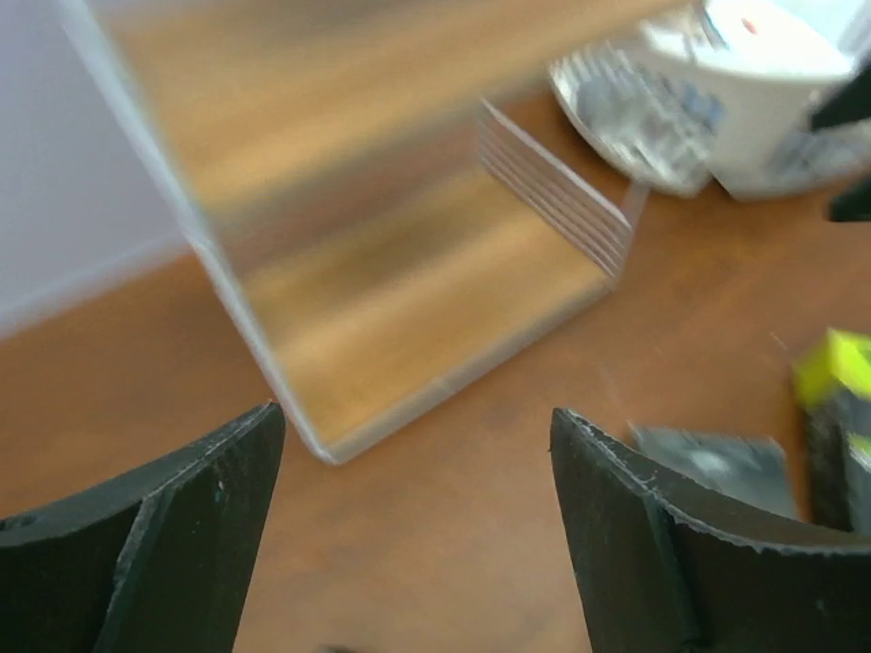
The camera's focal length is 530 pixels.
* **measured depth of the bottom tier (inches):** 18
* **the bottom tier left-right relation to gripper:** left
